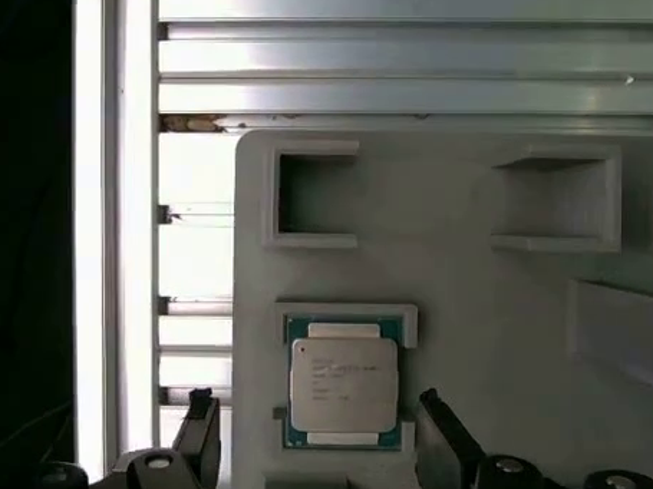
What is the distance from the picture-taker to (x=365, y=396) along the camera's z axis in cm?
23.0

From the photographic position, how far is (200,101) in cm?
24.1

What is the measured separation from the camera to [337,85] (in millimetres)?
244

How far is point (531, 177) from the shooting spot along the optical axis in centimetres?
24.4

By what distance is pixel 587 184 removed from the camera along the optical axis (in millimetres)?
221

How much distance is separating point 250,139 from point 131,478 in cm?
16.1

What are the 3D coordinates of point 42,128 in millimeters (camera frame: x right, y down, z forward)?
(-535, -219, 1020)

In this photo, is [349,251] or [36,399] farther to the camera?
[36,399]

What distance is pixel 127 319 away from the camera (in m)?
0.244

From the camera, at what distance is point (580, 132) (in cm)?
25.1

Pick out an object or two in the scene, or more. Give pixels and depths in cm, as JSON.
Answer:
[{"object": "pale grey moulded tray", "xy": [471, 313], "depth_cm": 24.6}]

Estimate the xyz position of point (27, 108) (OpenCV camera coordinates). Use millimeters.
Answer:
(-561, -256, 1015)

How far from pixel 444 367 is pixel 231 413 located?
3.63 inches

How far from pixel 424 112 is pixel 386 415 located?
12.7cm

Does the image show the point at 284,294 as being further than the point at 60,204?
No

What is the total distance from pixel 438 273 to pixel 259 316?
3.05 inches

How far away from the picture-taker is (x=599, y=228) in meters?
0.213
